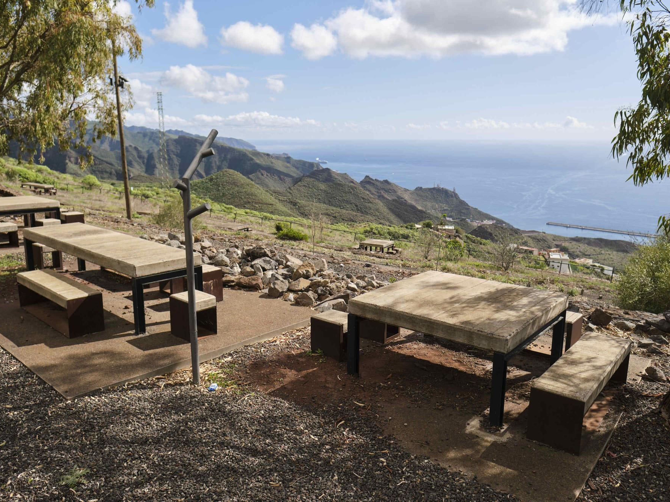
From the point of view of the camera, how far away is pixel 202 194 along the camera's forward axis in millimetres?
52424

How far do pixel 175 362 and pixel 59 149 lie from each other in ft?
41.6

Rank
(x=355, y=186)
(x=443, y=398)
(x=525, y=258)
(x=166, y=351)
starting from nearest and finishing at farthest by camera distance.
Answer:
(x=443, y=398)
(x=166, y=351)
(x=525, y=258)
(x=355, y=186)

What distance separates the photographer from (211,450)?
3.04 meters

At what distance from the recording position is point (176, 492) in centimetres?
265

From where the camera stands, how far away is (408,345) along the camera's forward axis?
515 cm

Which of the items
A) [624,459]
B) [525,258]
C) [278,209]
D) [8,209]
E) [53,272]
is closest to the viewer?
[624,459]

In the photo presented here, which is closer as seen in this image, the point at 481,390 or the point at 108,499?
the point at 108,499

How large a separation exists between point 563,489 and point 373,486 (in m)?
1.08

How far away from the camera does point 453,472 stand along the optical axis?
291 centimetres

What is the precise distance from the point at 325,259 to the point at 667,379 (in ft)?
24.5

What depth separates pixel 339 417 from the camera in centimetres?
354

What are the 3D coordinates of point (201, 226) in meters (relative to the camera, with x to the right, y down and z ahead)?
(-4.06, -0.74, 14.87)

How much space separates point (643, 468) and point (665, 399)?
93 cm

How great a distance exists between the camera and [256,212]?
139 feet

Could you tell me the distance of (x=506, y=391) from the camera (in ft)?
13.5

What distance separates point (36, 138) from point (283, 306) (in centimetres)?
1066

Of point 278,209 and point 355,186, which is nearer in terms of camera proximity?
point 278,209

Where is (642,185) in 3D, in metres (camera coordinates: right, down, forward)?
(2.82, -0.60, 4.52)

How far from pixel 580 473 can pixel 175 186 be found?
3.18m

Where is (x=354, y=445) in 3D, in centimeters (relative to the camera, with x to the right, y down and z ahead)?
(12, 126, 317)

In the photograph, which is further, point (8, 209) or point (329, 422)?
point (8, 209)

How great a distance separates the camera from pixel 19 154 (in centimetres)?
1412
